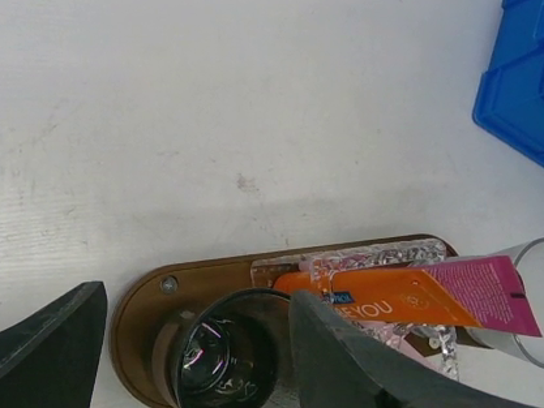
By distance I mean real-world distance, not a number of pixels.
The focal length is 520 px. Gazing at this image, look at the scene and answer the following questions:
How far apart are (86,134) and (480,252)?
0.374 m

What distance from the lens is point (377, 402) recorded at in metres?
0.071

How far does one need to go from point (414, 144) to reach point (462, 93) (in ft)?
0.276

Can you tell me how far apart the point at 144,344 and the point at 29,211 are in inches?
4.58

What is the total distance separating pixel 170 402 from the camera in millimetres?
271

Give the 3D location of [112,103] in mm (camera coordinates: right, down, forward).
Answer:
(-114, -72, 362)

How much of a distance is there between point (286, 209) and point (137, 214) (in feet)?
0.396

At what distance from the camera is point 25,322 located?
0.104 meters

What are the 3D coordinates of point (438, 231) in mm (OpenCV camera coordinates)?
(151, 26, 487)

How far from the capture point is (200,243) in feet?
1.238

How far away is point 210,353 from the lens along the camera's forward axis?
0.300 metres

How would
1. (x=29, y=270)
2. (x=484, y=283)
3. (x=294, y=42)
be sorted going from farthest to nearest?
(x=294, y=42), (x=29, y=270), (x=484, y=283)

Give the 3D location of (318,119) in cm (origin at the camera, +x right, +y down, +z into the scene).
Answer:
(3.8, -7.0, 44.2)

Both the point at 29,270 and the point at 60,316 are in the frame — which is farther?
the point at 29,270

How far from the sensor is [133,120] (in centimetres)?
36.7

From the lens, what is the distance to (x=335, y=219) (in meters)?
0.436

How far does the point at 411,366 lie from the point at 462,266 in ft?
0.678

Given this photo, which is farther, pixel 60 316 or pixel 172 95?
pixel 172 95

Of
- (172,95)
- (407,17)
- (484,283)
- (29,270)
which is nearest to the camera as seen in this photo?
(484,283)

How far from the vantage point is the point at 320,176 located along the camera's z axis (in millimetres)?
435

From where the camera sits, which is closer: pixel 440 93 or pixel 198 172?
pixel 198 172

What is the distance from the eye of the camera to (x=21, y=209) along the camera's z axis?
0.322m
